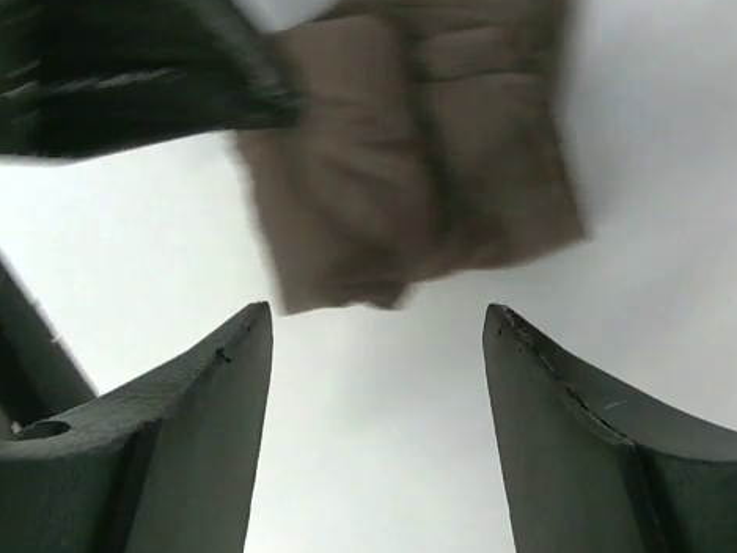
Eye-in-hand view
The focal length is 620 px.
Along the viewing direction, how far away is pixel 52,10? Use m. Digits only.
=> 0.138
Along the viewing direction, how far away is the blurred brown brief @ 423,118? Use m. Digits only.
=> 0.191
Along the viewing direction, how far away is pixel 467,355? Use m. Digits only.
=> 0.222
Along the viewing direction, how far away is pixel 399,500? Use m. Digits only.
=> 0.236
